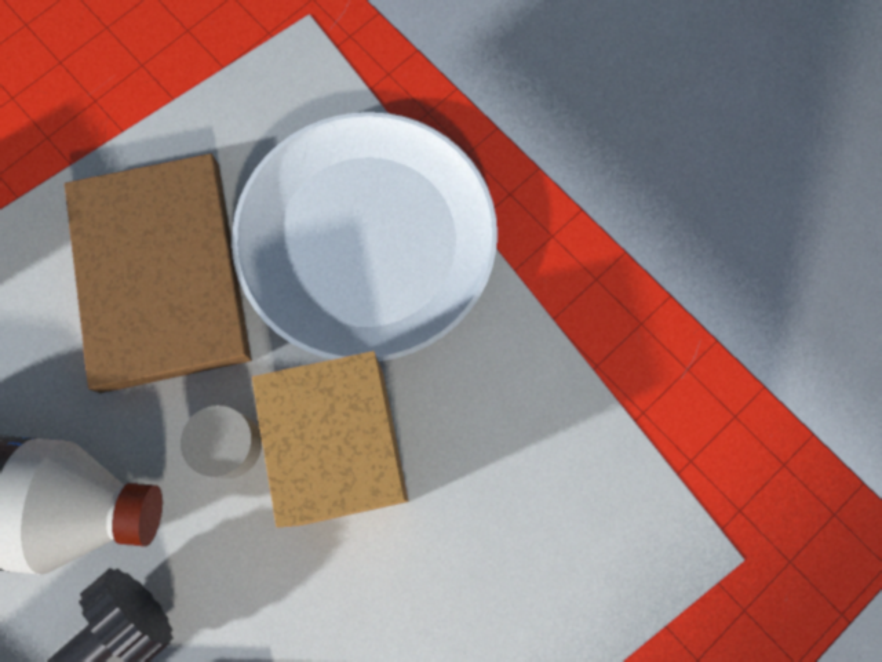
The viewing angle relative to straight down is 13 degrees.
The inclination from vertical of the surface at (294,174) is 67 degrees.
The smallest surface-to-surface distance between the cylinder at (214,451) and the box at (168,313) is 1in.
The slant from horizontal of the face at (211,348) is 0 degrees.
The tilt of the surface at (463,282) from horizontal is 26 degrees.
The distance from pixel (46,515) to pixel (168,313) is 5in.
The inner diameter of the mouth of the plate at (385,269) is 6in.
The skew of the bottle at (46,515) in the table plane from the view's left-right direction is 5 degrees.
